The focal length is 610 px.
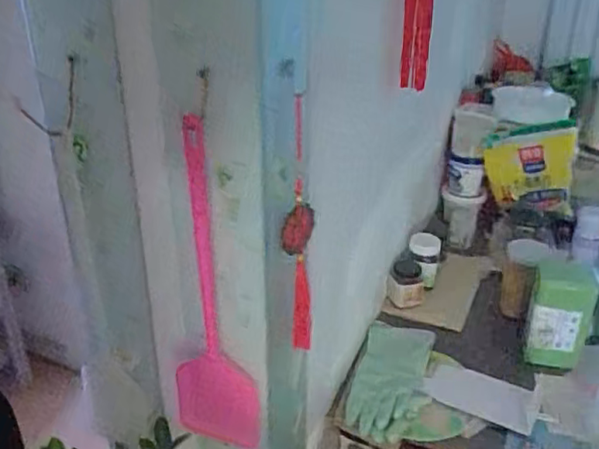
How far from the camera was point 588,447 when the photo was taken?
3.222 feet

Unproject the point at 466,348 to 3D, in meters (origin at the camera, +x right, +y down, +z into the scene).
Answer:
(0.324, 0.242, 1.194)

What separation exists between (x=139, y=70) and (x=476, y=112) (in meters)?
1.320

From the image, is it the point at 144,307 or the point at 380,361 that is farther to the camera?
the point at 380,361

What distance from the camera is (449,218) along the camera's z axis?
1.648m

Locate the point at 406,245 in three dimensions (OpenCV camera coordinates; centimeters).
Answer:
(23.1, 4.4, 132.5)

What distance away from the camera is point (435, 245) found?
1.330m

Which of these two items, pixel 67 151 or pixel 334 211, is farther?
pixel 334 211

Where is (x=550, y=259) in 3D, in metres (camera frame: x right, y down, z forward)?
(0.509, 0.071, 1.245)

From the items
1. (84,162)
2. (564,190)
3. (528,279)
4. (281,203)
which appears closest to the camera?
(281,203)

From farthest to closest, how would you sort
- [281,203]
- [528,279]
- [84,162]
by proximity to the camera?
[528,279] > [84,162] > [281,203]

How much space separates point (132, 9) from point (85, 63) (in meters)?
0.094

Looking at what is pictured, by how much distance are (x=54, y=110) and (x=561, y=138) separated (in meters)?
1.265

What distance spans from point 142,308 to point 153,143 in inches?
9.35

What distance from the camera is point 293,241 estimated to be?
702 mm

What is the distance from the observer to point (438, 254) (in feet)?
4.404

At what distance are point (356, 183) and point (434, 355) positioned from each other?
0.370m

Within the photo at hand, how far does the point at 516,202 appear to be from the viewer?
1.544 m

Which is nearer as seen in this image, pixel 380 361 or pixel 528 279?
pixel 380 361

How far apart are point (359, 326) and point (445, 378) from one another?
11.29 inches

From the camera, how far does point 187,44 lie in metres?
0.579

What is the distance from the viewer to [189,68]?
58.8cm

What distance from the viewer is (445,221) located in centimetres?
165.8
